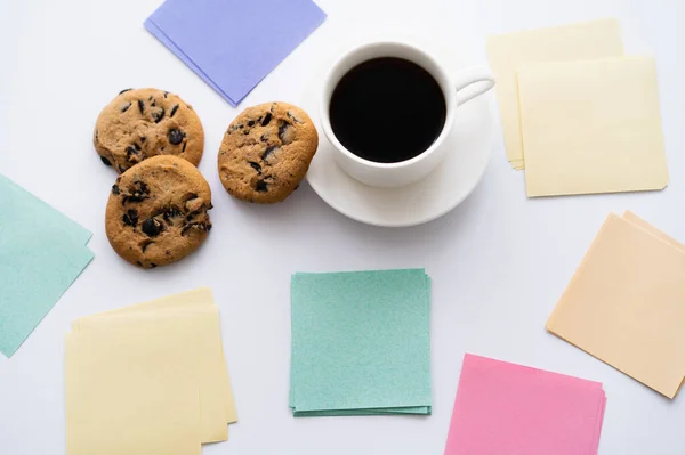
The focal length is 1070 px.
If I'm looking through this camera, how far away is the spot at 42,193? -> 60.4 cm
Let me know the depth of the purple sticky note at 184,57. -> 60.8 cm
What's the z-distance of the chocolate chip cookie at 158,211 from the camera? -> 58.0 cm
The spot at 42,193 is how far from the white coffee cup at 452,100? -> 23.9 cm
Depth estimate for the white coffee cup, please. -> 53.1 cm
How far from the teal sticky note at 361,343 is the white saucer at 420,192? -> 9.1 cm
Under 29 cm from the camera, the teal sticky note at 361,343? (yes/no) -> No
